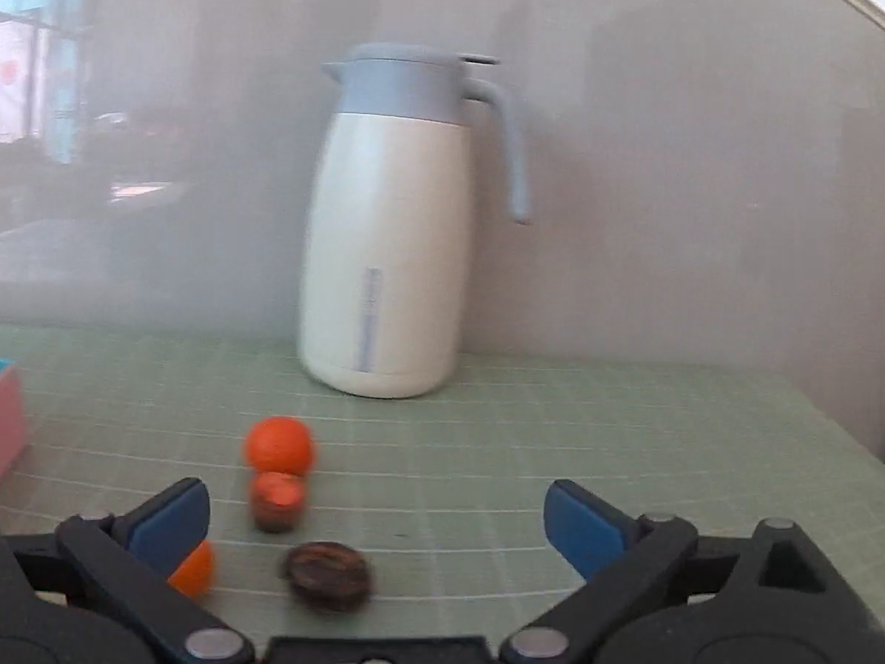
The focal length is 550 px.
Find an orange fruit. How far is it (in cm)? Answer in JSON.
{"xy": [278, 445], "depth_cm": 29.1}
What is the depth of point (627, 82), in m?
0.451
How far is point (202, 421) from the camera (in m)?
0.361
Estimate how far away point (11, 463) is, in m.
0.276
